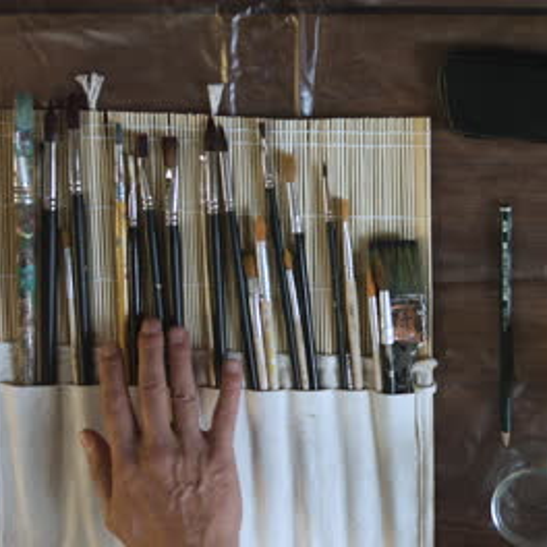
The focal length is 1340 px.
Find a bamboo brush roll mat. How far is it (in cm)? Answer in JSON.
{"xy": [311, 144], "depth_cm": 97.1}
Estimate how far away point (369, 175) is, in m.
0.973
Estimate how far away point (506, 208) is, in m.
0.972
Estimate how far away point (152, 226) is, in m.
0.967
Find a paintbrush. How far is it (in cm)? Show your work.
Pixel: (79, 239)
Edge pixels: (73, 94), (88, 384)
Size in pixels = √((88 - 73)² + (384 - 94)²) = 290 px
True size ≈ 20.9 cm
Depth = focal length · true size / size in pixels = 1340 · 20.9 / 290 = 96.6 cm
